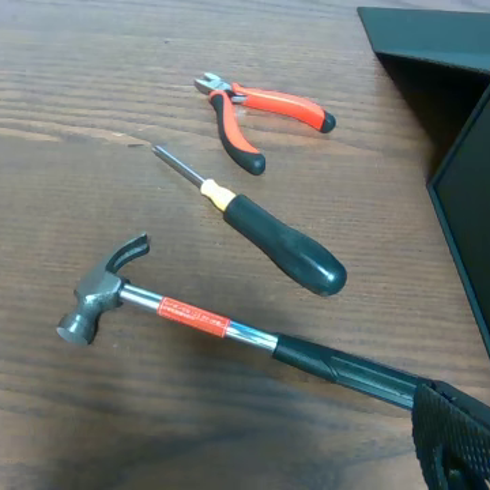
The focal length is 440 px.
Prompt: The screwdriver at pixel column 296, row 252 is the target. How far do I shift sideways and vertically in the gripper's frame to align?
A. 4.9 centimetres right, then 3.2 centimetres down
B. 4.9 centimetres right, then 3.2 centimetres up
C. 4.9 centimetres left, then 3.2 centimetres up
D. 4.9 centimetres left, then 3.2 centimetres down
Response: A.

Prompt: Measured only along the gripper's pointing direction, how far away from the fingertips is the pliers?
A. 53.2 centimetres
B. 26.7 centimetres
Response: B.

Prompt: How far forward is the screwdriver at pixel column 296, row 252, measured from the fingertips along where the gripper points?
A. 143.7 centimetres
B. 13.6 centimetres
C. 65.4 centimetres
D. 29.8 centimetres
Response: B.

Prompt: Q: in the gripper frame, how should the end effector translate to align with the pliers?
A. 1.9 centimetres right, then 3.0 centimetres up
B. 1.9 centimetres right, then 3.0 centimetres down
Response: A.

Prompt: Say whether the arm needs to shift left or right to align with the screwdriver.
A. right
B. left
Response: A.

